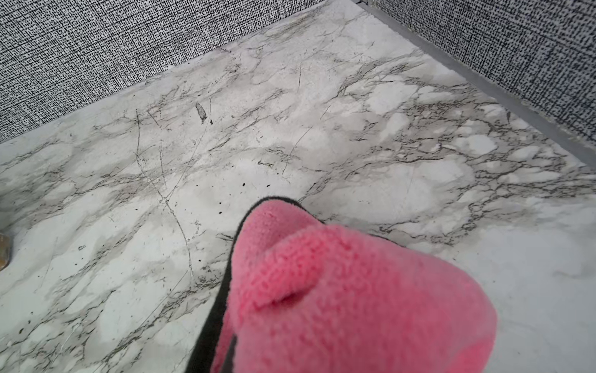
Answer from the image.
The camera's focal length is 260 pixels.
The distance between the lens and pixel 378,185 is 24 centimetres.
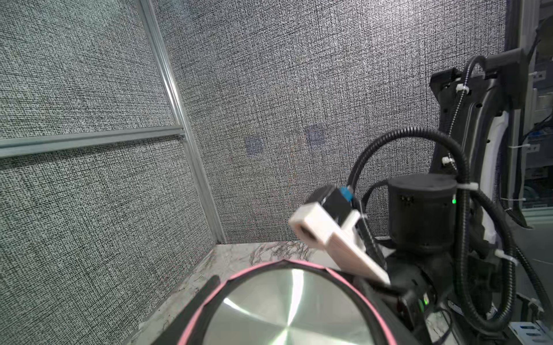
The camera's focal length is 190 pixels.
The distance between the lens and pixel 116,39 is 58 centimetres.
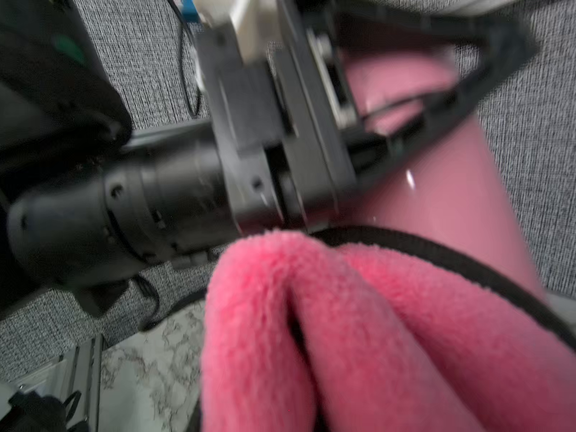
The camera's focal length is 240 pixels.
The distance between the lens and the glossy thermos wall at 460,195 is 8 centimetres.
